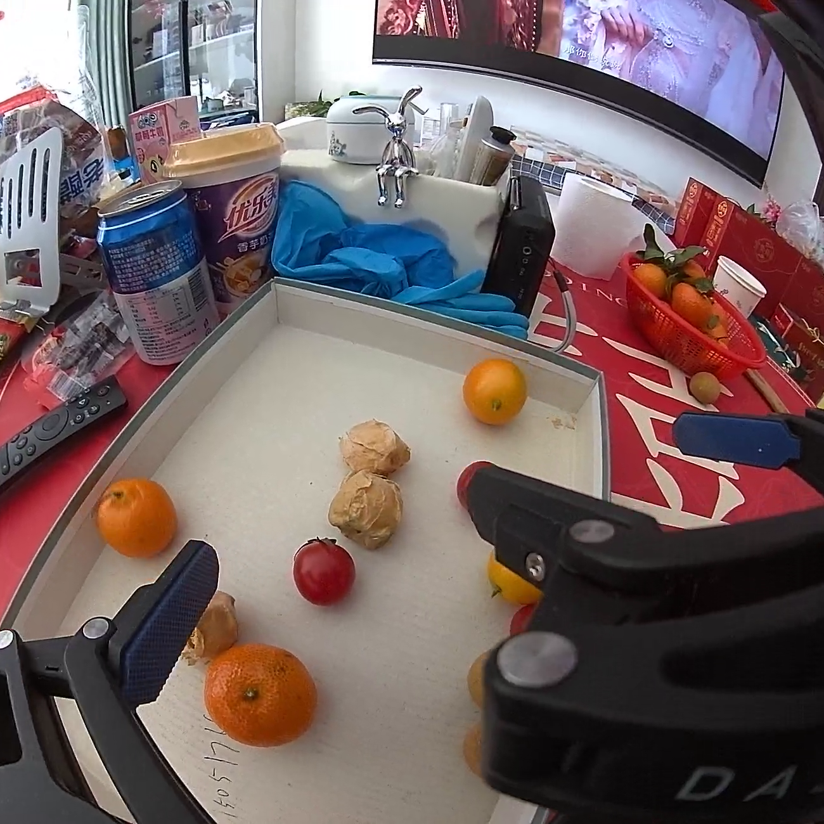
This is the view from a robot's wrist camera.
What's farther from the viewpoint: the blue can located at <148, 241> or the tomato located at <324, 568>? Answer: The blue can
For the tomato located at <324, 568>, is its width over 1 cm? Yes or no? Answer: Yes
